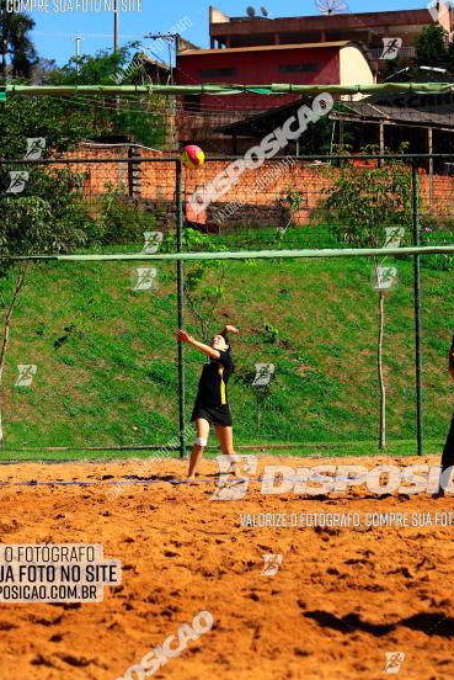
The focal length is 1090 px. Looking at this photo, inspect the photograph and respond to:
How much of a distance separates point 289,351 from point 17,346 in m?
5.42

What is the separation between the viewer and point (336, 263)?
25249 millimetres

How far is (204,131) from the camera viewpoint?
4765 cm

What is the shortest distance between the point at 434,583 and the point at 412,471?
5.86 m

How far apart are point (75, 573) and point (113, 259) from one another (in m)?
6.75

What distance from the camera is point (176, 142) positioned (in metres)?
46.3

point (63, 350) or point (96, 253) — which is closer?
point (96, 253)

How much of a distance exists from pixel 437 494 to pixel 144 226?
916 cm

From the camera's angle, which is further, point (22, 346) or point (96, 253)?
point (22, 346)

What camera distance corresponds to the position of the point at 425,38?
7319 cm

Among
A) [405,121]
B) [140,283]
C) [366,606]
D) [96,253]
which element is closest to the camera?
[366,606]

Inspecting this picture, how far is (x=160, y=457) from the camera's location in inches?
583

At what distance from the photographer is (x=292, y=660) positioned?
505 cm

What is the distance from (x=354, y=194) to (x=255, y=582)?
431 inches

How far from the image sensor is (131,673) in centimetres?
483

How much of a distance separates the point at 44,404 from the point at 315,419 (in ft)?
15.9

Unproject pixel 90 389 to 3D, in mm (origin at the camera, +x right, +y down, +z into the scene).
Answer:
(-2461, 897, 19579)

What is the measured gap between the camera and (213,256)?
12552 mm

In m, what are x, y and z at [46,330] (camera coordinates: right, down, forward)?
(-3.51, -0.18, 21.05)

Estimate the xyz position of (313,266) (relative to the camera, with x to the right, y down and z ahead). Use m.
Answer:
(1.98, -1.68, 25.01)

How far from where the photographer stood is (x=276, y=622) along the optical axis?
5675mm

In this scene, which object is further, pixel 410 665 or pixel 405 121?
pixel 405 121

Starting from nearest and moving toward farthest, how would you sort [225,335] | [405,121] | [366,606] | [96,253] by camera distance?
[366,606] < [225,335] < [96,253] < [405,121]
